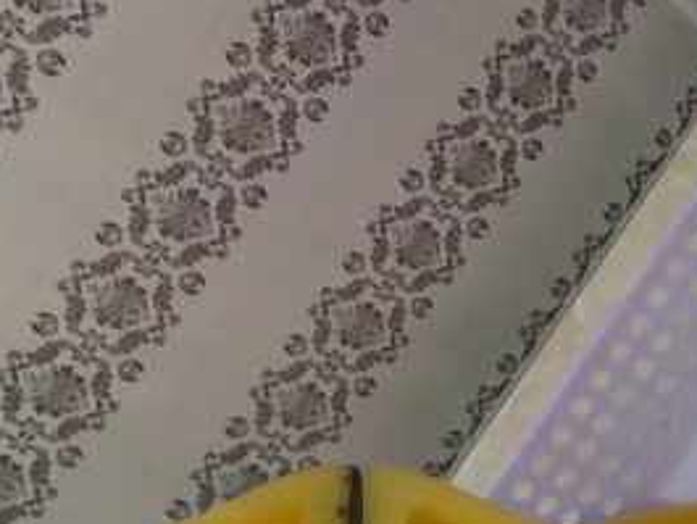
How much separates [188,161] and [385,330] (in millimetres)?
166

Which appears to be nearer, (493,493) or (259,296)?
(493,493)

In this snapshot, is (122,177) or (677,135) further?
(677,135)

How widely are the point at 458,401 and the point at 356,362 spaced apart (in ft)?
0.261

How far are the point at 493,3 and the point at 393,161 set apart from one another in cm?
11.0

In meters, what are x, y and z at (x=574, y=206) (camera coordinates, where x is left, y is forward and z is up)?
(-0.144, 0.662, 0.036)

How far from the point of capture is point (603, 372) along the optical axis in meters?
0.459

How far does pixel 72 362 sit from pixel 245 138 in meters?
0.155

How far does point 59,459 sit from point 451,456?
24.8 cm

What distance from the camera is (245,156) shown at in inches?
22.63

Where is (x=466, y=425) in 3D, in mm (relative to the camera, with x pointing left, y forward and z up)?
(-77, 688, -104)

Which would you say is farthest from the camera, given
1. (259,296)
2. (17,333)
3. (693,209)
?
(259,296)

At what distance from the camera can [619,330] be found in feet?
1.491

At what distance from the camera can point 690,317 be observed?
0.465 metres

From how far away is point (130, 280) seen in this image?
57.6 cm

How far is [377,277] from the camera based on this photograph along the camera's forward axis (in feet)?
2.065

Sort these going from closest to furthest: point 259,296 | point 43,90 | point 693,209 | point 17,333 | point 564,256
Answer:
point 693,209
point 43,90
point 17,333
point 259,296
point 564,256

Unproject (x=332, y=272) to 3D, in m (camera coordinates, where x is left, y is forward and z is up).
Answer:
(0.009, 0.618, -0.005)

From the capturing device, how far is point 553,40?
2.027ft

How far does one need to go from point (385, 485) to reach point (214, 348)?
526mm

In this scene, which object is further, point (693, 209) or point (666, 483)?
point (666, 483)

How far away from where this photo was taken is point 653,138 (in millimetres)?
665

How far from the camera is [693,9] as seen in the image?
638 mm
